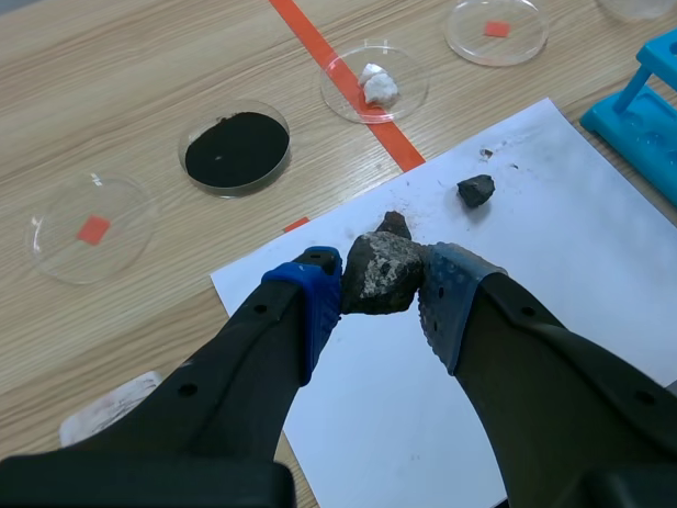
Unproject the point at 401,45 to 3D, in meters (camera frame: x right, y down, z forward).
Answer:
(0.056, -0.187, 0.391)

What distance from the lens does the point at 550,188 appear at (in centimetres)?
31.4

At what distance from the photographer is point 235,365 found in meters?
0.08

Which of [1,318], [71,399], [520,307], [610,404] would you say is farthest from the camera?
[1,318]

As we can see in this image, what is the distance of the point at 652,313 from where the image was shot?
269 millimetres

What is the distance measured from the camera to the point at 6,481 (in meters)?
0.05

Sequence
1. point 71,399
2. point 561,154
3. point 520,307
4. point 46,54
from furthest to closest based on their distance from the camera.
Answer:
point 46,54 → point 561,154 → point 71,399 → point 520,307

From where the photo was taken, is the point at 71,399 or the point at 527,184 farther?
the point at 527,184

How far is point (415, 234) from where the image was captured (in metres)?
0.30

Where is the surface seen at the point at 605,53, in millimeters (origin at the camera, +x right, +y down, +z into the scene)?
(231, -174, 374)

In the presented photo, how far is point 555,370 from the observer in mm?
79

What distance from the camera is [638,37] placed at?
1.246ft

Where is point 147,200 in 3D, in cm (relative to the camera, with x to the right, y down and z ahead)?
(-14.5, -4.1, 32.8)

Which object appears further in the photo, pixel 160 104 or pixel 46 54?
pixel 46 54

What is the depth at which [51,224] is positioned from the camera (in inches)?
12.69

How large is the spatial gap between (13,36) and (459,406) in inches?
20.36

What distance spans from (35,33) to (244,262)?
34.1cm

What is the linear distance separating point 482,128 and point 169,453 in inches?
13.36

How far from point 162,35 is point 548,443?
1.516 feet

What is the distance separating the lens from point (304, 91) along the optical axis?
371 millimetres

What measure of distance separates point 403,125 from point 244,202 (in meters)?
0.14

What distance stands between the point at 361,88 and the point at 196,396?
0.34m

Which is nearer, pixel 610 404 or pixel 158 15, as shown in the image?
pixel 610 404
